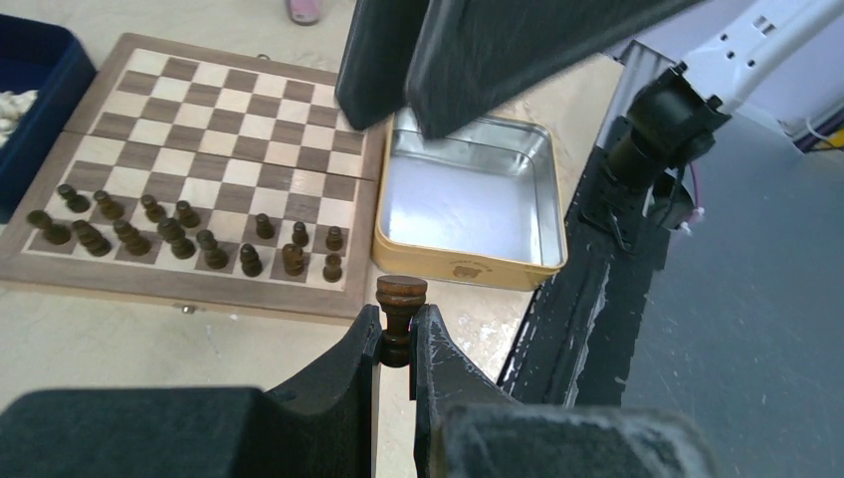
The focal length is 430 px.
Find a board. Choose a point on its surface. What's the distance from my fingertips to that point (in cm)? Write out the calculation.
Where the fingertips would meet: at (405, 315), depth: about 14.8 cm
Board: at (209, 128), depth: about 41.9 cm
Ahead = object depth - fingertip depth = 41.9 - 14.8 = 27.1 cm
Right of the fingertips: about -20.8 cm
Down from the fingertips: about -13.7 cm
Total distance = sqrt(ahead^2 + right^2 + down^2) = sqrt(27.1^2 + (-20.8)^2 + (-13.7)^2) = 36.8 cm
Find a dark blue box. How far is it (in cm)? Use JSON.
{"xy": [42, 54], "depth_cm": 41.8}
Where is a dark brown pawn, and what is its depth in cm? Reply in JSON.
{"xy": [54, 231], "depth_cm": 33.0}
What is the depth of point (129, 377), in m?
0.329
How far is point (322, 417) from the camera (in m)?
0.056
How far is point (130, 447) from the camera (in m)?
0.031
